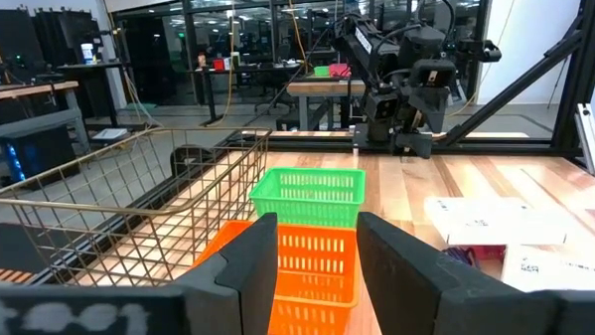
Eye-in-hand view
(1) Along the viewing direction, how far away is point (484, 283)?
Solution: 6.1 centimeters.
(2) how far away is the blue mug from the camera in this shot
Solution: Can't see any blue mug.
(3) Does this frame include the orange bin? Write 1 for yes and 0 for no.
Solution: 1
